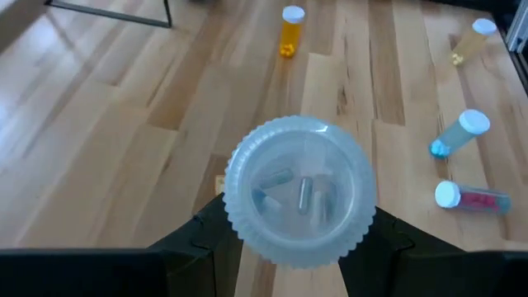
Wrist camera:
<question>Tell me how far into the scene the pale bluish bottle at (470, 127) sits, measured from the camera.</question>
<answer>26 cm</answer>
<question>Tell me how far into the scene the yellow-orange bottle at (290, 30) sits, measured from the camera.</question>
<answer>34 cm</answer>
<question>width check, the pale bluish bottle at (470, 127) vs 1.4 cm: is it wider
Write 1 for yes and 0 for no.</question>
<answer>1</answer>
